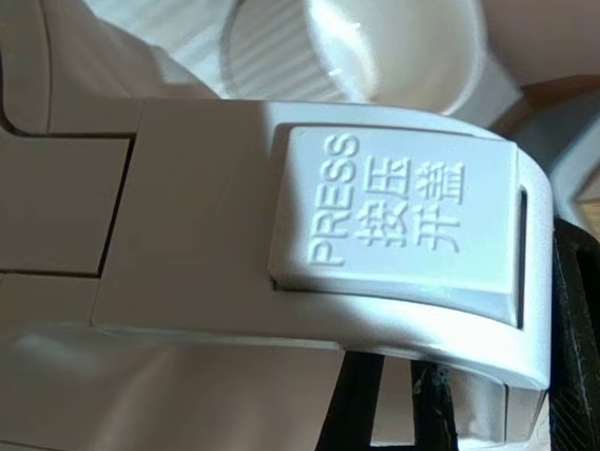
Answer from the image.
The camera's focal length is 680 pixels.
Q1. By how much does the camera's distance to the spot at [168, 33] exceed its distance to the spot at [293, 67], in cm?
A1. approximately 4.3 centimeters

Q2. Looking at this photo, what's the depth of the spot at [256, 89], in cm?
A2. approximately 32.4 centimeters

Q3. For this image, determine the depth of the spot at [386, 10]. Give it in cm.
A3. approximately 33.6 centimeters

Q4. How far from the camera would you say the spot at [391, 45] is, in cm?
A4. approximately 34.7 centimeters

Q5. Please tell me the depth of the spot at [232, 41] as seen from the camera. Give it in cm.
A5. approximately 33.6 centimeters

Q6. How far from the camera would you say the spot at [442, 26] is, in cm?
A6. approximately 31.8 centimeters

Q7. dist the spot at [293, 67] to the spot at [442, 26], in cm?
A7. approximately 8.0 centimeters

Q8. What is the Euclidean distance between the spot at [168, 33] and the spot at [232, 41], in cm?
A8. approximately 2.8 centimeters

